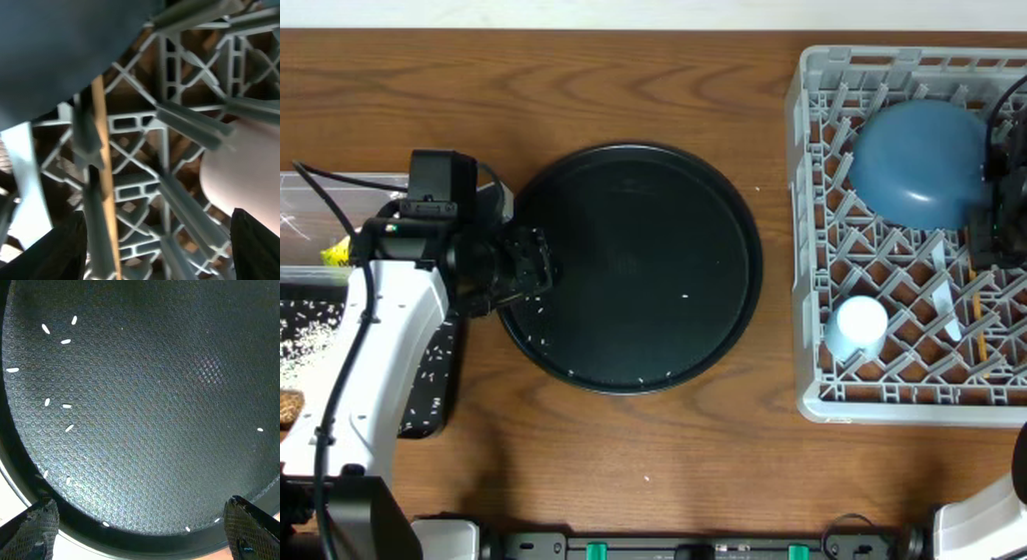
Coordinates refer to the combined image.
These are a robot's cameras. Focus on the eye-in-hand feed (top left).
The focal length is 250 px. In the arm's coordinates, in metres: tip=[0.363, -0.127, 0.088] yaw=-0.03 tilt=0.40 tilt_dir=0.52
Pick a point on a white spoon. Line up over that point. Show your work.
White spoon: at (21, 179)
Where the gripper would land: (120, 167)
Error right in the picture: about -0.057 m
Error up in the picture: about 0.002 m
Picture right, in the arm's axes = (cos(yaw), sin(yaw)) = (cos(-0.03), sin(-0.03)) = (1.000, -0.030)
Picture up, in the arm's axes = (-sin(yaw), cos(yaw)) = (0.030, 1.000)
Move = error right * picture right + error up * picture up = -0.057 * (1.000, -0.030) + 0.002 * (0.030, 1.000) = (-0.057, 0.004) m
Goal = tip + move = (0.363, -0.127) + (-0.057, 0.004) = (0.306, -0.123) m
Length of the move = sqrt((-0.057)^2 + 0.004^2) = 0.057 m
Lined up before moving (within 0.02 m)? 0.057 >= 0.02, so no
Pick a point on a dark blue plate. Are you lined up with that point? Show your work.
Dark blue plate: at (6, 63)
Where the gripper would land: (120, 167)
Error right in the picture: about -0.043 m
Error up in the picture: about 0.060 m
Picture right, in the arm's axes = (cos(yaw), sin(yaw)) = (cos(-0.03), sin(-0.03)) = (1.000, -0.030)
Picture up, in the arm's axes = (-sin(yaw), cos(yaw)) = (0.030, 1.000)
Move = error right * picture right + error up * picture up = -0.043 * (1.000, -0.030) + 0.060 * (0.030, 1.000) = (-0.041, 0.061) m
Goal = tip + move = (0.363, -0.127) + (-0.041, 0.061) = (0.322, -0.066) m
Length of the move = sqrt((-0.041)^2 + 0.061^2) = 0.073 m
Lined up (within 0.02 m)? 0.073 >= 0.02, so no
